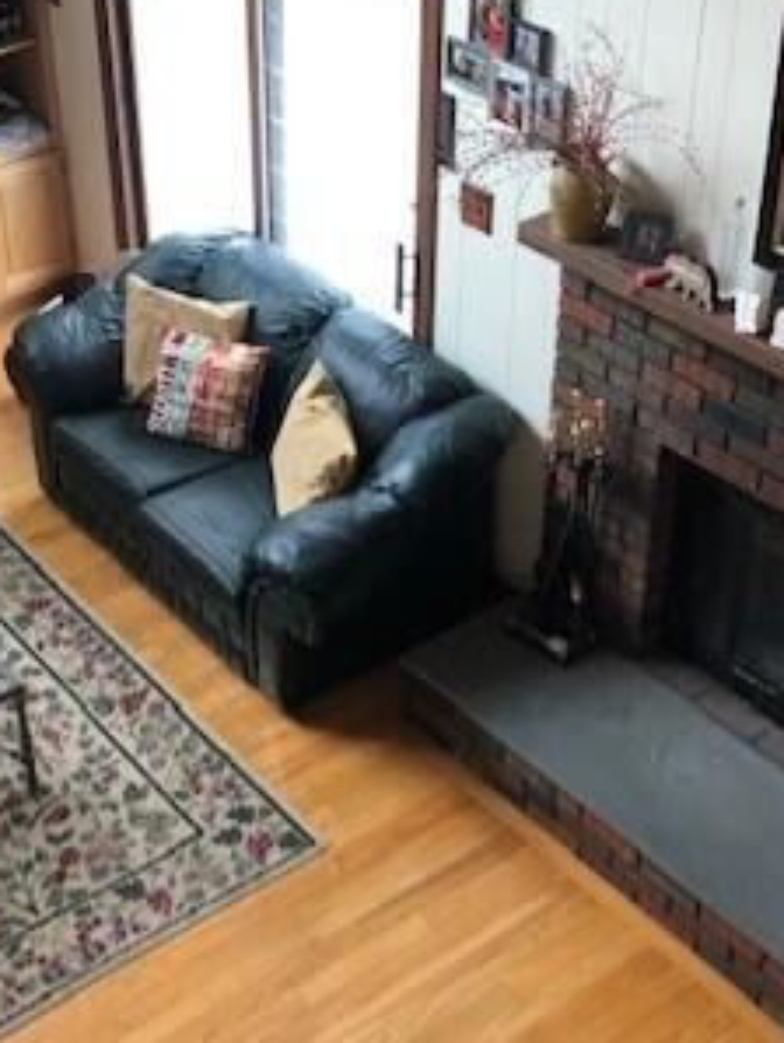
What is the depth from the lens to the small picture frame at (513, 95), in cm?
464.8
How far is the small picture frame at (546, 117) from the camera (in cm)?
453.9
